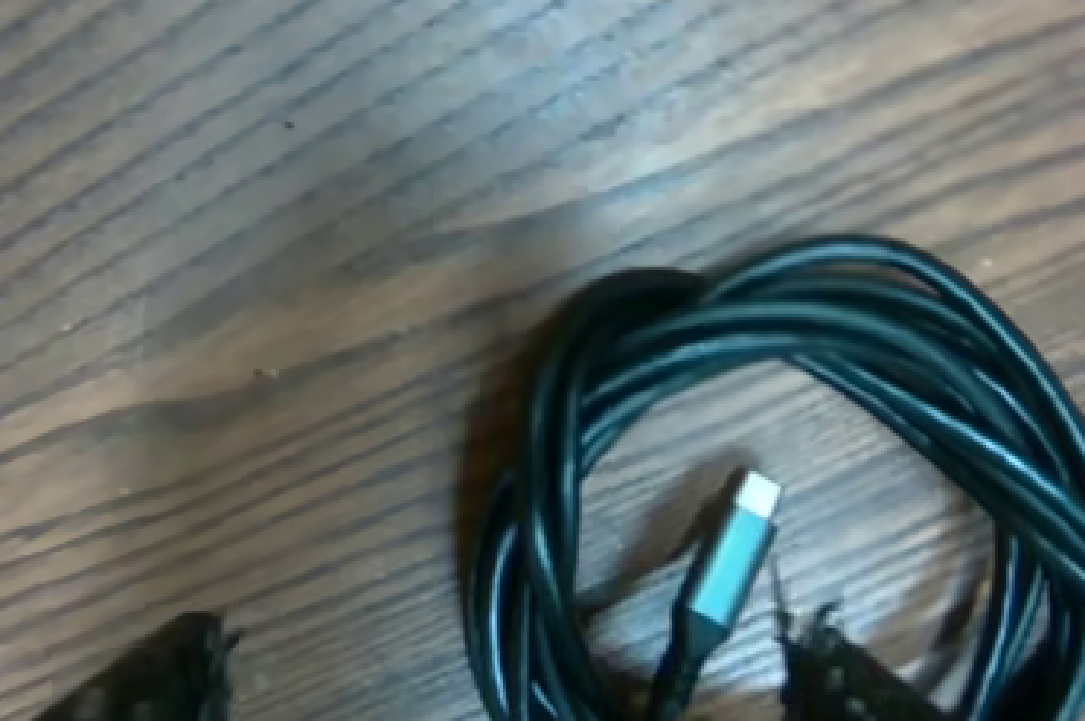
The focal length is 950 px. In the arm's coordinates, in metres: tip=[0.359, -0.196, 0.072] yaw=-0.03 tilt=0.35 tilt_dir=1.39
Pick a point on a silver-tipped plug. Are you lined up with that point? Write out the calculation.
Silver-tipped plug: pixel (743, 513)
Going straight down, the gripper lands at: (492, 486)
Offset right in the picture ≈ 0.044 m
Offset up in the picture ≈ -0.006 m
Picture right, in the arm's axes = (cos(yaw), sin(yaw)) = (cos(-0.03), sin(-0.03)) = (1.000, -0.030)
Picture up, in the arm's axes = (-sin(yaw), cos(yaw)) = (0.030, 1.000)
Move = offset right × picture right + offset up × picture up = 0.044 × (1.000, -0.030) + (-0.006) × (0.030, 1.000) = (0.044, -0.007) m
New position = tip + move = (0.359, -0.196) + (0.044, -0.007) = (0.403, -0.203) m
Distance to move = √(0.044² + (-0.007)²) = 0.045 m
Lined up (within 0.02 m)? 0.045 ≥ 0.02, so no
